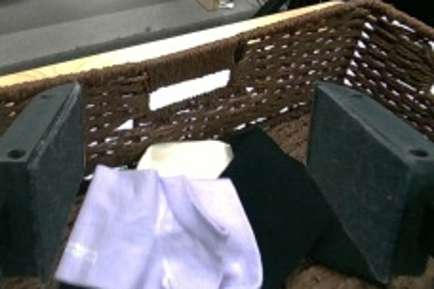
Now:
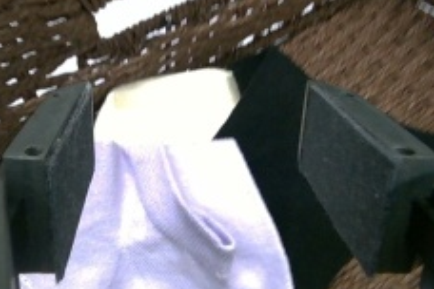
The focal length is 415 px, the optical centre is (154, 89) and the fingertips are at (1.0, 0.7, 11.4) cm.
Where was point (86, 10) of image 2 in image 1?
[146, 91]
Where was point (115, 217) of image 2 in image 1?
[154, 215]
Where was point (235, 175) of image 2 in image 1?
[230, 197]
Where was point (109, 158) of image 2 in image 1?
[153, 179]
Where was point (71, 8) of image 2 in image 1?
[138, 88]
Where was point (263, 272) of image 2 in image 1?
[244, 261]
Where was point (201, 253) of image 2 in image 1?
[207, 238]
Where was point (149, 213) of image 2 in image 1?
[175, 215]
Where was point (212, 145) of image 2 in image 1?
[216, 181]
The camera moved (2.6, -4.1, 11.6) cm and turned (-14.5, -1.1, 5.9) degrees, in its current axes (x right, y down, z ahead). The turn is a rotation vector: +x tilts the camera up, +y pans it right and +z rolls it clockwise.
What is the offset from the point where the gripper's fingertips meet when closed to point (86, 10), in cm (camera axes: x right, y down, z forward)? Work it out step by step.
Match in image 1: (146, 91)
Lens distortion: small
Corrected for the turn = (146, 91) rotated by (14.5, 1.1, -5.9) degrees = (149, -16)
Disparity in x = 149 - 86 = 63 px
Pixels from centre = 149 - 154 = -5 px
Depth = (focal length × move right - pixels from centre × move ahead) / disparity = (415 × 2.6 - (-5) × 11.6) / 63 = (1079 - (-58)) / 63 = 1137 / 63 = 18.0 cm
Right of the camera = (x - centre x) × depth / focal length = (86 - 154) × 18.0 / 415 = -2.9 cm
Down from the camera = (y - centre y) × depth / focal length = (10 - 89) × 18.0 / 415 = -3.4 cm
Offset = (right, down, depth) - fingertips = (-2.9, -3.4, 18.0) - (1.0, 0.7, 11.4) = (-3.9, -4.1, 6.6) cm
Would the fingertips close on that exact spot? no
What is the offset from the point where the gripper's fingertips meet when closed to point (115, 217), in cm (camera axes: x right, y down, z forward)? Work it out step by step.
Match in image 1: (154, 215)
Lens distortion: small
Corrected for the turn = (154, 215) rotated by (14.5, 1.1, -5.9) degrees = (169, 105)
Disparity in y = 105 - 217 = -112 px
Pixels from centre = 105 - 89 = 16 px
Depth = (focal length × move down - pixels from centre × move ahead) / disparity = (415 × (-4.1) - 16 × 11.6) / (-112) = (-1701.5 - 185.6) / (-112) = -1887.1 / (-112) = 16.8 cm
Right of the camera = (x - centre x) × depth / focal length = (115 - 154) × 16.8 / 415 = -1.6 cm
Down from the camera = (y - centre y) × depth / focal length = (217 - 89) × 16.8 / 415 = 5.2 cm
Offset = (right, down, depth) - fingertips = (-1.6, 5.2, 16.8) - (1.0, 0.7, 11.4) = (-2.6, 4.5, 5.4) cm
Would the fingertips close on that exact spot? no
